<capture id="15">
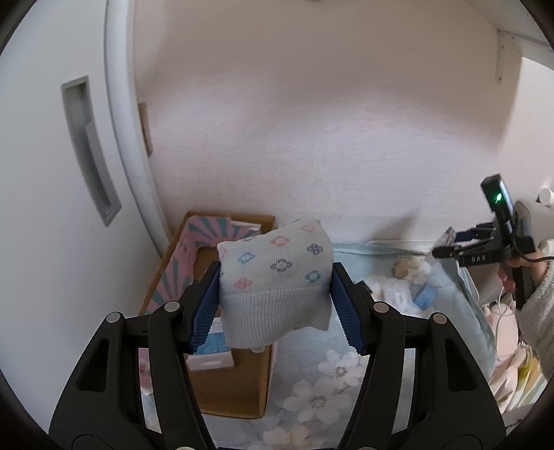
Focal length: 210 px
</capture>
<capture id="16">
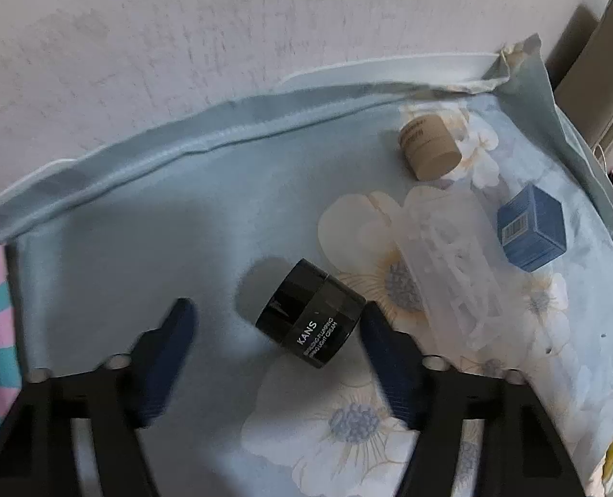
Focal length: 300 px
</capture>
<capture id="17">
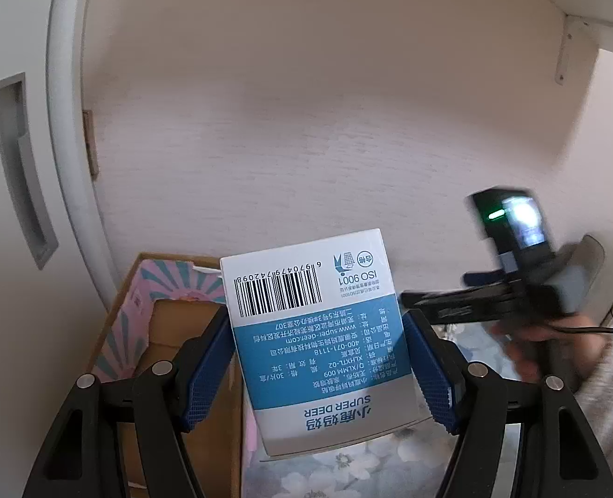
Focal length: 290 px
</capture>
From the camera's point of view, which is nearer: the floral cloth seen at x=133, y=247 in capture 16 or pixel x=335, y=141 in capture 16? The floral cloth seen at x=133, y=247 in capture 16
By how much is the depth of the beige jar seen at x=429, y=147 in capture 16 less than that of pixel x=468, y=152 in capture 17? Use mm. 142 millimeters
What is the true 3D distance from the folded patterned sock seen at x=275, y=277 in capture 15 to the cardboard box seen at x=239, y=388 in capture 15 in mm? Around 281 millimeters
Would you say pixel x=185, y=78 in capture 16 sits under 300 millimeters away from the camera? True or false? True
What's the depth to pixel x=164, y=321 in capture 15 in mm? Around 66 millimeters
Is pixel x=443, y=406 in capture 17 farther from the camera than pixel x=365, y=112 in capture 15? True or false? False
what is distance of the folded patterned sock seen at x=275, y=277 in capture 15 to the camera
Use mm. Around 105 millimeters
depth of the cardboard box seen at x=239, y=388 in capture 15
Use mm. Around 251 millimeters
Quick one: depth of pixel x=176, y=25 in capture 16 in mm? Around 105 millimeters
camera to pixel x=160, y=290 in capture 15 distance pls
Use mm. Around 283 millimeters
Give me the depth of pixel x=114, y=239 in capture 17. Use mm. Around 359 millimeters
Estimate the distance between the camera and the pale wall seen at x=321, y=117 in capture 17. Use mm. Around 280 millimeters
